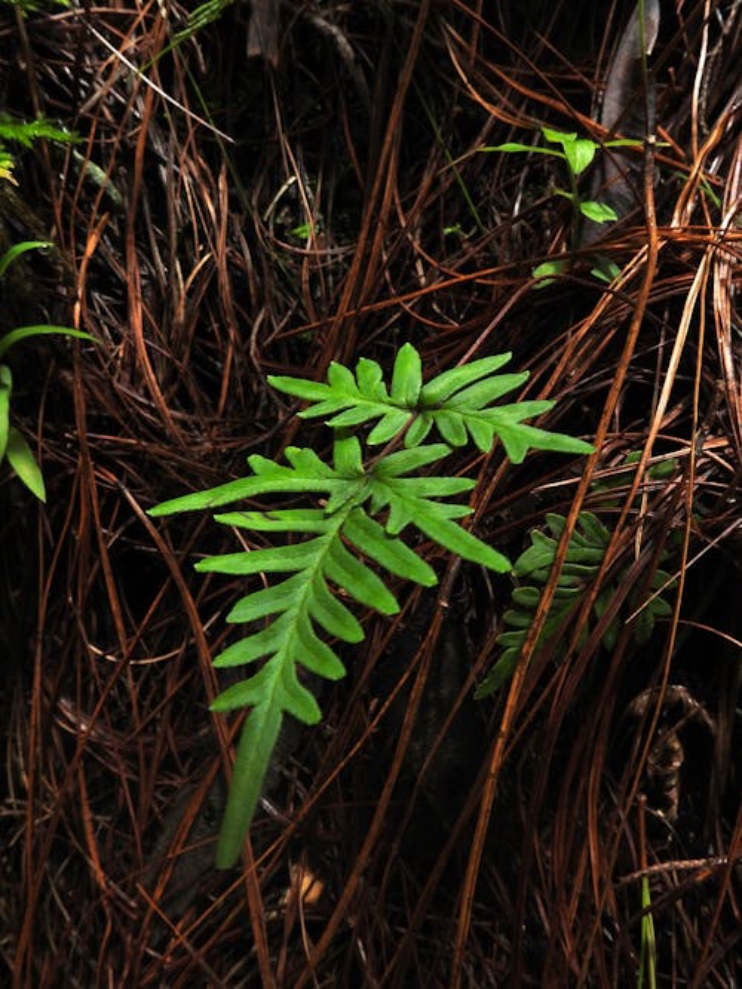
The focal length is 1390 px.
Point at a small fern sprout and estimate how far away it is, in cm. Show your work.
Position in the image: (350, 531)
Opposite edges: (217, 865), (484, 358)
Apparent size = sqrt((484 - 217)^2 + (865 - 358)^2) = 573 px
Real size: about 10.0 cm
Depth = focal length * real size / apparent size = 1390 * 10.0 / 573 = 24.3 cm
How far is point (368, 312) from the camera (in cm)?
31.3
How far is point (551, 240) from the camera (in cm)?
31.2
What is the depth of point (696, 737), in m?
0.293
